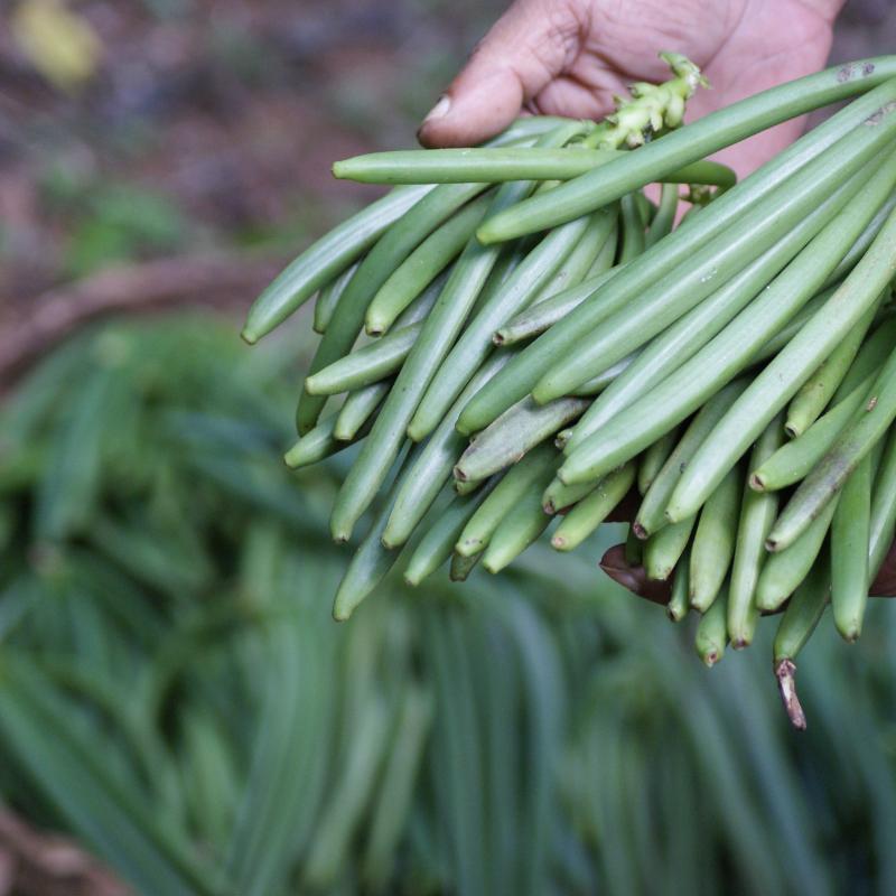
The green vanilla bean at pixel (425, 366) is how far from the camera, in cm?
Roughly 52.5 centimetres
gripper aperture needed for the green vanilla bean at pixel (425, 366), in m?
Roughly 0.009 metres
